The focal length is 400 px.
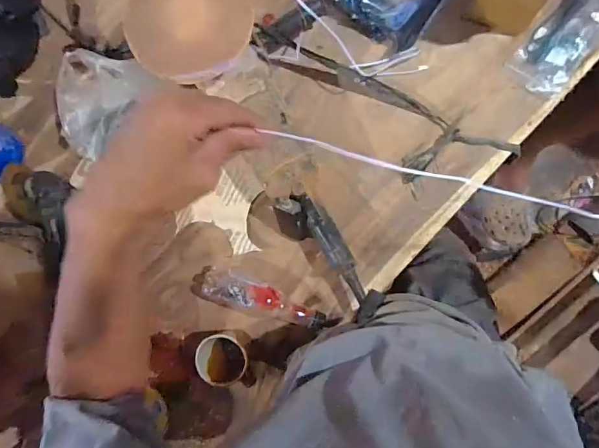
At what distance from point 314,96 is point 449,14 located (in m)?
0.235

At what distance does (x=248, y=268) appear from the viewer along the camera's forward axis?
0.679 meters

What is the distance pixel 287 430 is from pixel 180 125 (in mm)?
279

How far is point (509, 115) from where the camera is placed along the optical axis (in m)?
0.621

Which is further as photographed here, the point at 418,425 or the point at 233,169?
the point at 233,169

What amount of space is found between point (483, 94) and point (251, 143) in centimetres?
47.6

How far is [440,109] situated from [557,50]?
7.14 inches

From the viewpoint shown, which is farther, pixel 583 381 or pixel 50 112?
pixel 583 381

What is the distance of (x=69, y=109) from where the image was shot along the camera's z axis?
672 millimetres

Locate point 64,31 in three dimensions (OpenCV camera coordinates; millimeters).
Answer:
(-419, -341, 750)

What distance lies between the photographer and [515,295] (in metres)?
1.284

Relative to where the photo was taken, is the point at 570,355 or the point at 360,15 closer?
the point at 360,15

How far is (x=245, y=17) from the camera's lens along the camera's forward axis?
0.549m

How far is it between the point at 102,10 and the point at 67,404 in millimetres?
652

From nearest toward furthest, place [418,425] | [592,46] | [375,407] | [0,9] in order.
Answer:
[418,425], [375,407], [592,46], [0,9]

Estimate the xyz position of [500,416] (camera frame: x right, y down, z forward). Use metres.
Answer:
(0.173, 0.165, 0.327)

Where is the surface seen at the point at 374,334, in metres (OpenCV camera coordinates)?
(0.088, 0.130, 0.458)

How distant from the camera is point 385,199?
645 mm

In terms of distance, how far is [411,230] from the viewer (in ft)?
2.133

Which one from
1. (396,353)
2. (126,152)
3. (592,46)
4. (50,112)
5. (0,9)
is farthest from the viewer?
(50,112)

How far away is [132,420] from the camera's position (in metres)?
0.319

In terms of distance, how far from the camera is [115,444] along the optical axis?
30.1 centimetres

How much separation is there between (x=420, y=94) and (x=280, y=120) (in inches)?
9.52
